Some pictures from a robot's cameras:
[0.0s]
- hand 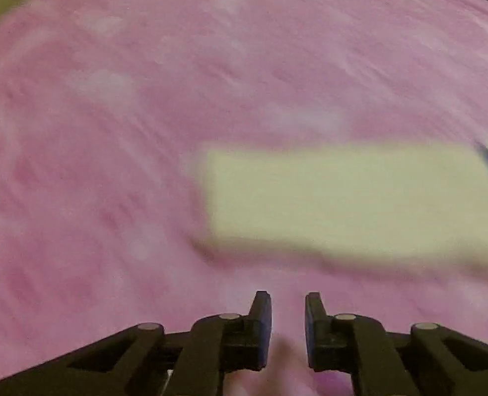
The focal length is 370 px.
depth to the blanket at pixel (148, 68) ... 301mm
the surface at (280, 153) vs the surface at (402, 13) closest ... The surface at (280, 153)
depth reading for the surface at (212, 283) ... 194mm
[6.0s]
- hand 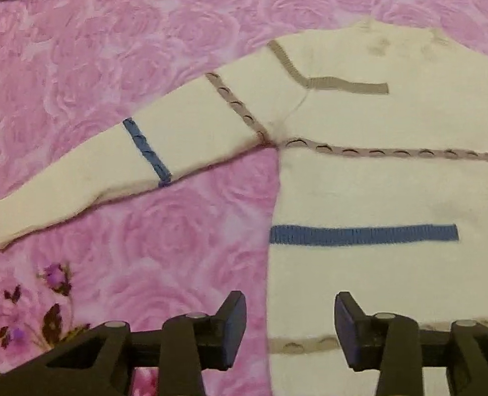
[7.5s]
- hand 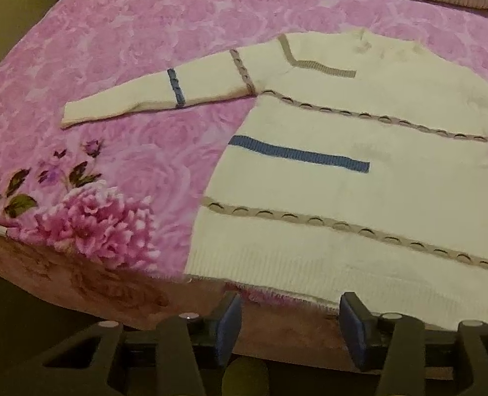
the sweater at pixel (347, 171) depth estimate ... 525mm
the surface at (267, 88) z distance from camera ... 639mm
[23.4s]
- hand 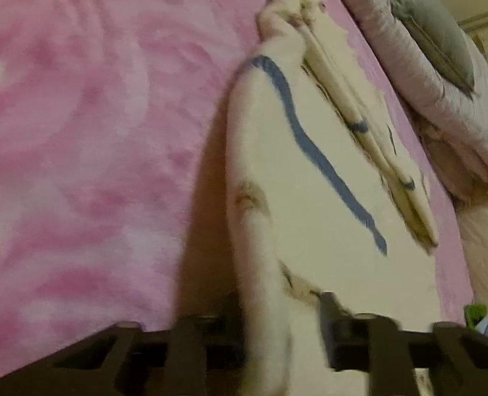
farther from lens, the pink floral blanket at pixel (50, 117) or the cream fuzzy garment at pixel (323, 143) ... The cream fuzzy garment
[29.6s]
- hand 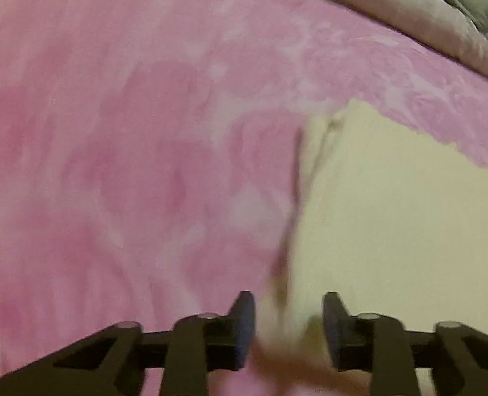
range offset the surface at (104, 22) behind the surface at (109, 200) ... 164mm
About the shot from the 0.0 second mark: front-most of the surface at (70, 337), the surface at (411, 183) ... The surface at (70, 337)
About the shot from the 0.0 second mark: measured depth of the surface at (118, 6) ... 369mm
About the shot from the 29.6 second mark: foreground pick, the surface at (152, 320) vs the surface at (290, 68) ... The surface at (152, 320)
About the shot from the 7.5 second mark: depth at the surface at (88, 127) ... 667mm
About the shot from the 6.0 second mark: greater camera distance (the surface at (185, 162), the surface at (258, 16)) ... The surface at (258, 16)
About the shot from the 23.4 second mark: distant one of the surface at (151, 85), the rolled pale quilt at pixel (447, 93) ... The rolled pale quilt at pixel (447, 93)
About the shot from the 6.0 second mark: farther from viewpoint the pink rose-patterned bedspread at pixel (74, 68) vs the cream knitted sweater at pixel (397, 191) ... The pink rose-patterned bedspread
